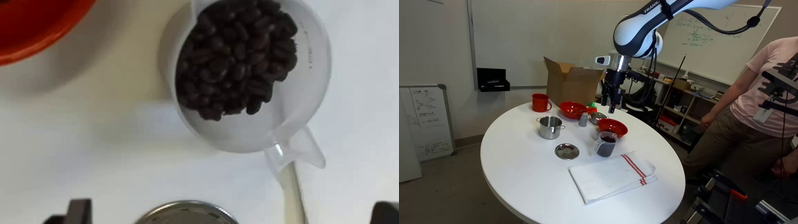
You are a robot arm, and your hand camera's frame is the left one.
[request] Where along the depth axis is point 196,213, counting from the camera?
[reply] About 365 mm
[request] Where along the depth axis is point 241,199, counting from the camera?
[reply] About 372 mm
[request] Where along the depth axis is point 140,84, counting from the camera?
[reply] About 334 mm
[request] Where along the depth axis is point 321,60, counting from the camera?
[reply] About 347 mm
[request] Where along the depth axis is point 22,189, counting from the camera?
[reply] About 333 mm
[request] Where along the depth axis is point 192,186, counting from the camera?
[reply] About 361 mm
